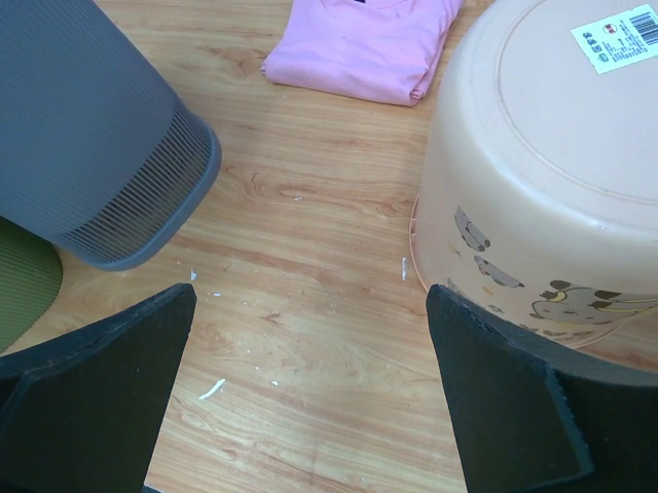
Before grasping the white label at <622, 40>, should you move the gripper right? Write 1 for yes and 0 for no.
1

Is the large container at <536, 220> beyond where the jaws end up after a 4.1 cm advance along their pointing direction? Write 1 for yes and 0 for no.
1

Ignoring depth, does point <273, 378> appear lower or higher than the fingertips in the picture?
Lower.

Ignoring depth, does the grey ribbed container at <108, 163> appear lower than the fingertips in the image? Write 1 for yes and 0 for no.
0.

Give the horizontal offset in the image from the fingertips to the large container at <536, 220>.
11.0 cm right.

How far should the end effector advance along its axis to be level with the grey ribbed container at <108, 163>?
23.9 cm.

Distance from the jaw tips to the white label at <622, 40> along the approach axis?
14.0 cm.

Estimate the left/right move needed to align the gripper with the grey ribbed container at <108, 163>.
21.3 cm left.

